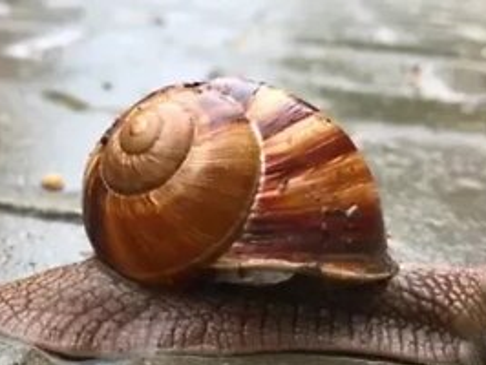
(1) Estimate depth: the brown striped shell at (232, 188). Tell me briefly.
Solution: Estimated at 9.0 in.
(2) Estimate how far from the lens the spot at (253, 305) is. Tell me briefly.
Solution: Looks like 9.1 in.
(3) I'd like the distance from the camera to the spot at (205, 93). Answer in a sentence.
Solution: I'd say 9.3 in.
(4) In three-dimensional space, how far apart are the spot at (46, 325) and the brown striped shell at (232, 188)? Tell me briefly.
Solution: Straight line: 1.1 in.
